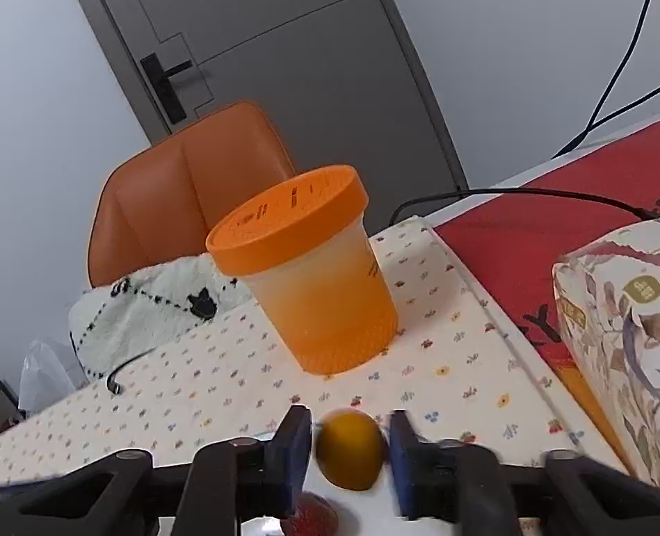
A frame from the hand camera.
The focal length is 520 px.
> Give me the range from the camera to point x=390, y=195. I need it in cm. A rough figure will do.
176 centimetres, roughly.
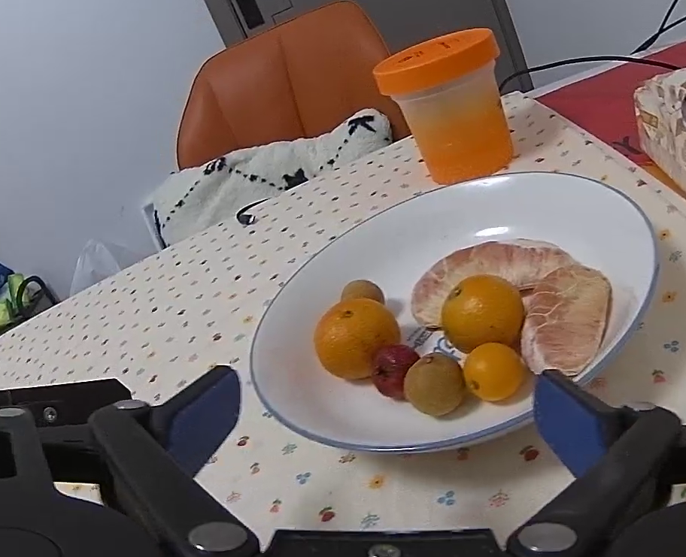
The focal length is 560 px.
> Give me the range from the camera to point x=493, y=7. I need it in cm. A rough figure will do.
165 centimetres, roughly.
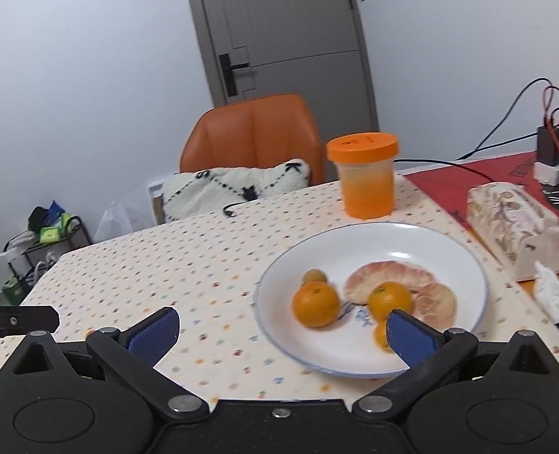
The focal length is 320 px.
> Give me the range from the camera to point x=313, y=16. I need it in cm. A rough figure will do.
149 centimetres, roughly.
